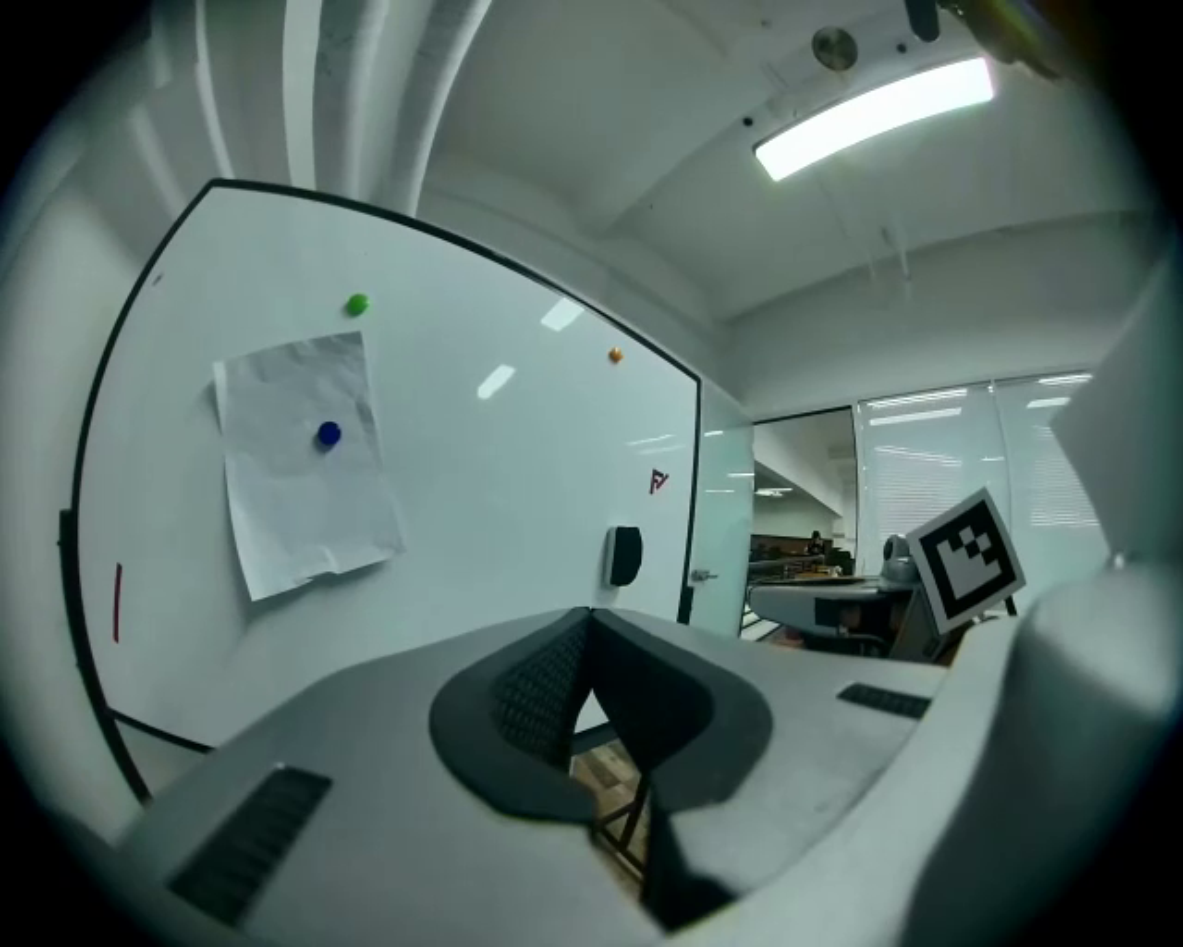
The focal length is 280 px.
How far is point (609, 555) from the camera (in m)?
0.52
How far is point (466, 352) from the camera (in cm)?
38.8
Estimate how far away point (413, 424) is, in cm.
34.4
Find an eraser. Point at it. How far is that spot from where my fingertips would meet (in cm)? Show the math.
Where the fingertips would meet: at (609, 602), depth ≈ 11.0 cm
Eraser: at (623, 553), depth ≈ 52.0 cm
Ahead = object depth - fingertip depth = 52.0 - 11.0 = 41.0 cm
Right of the fingertips ≈ 5.7 cm
Down from the fingertips ≈ 10.0 cm
Distance = sqrt(ahead^2 + right^2 + down^2) = sqrt(41.0^2 + 5.7^2 + 10.0^2) = 42.6 cm
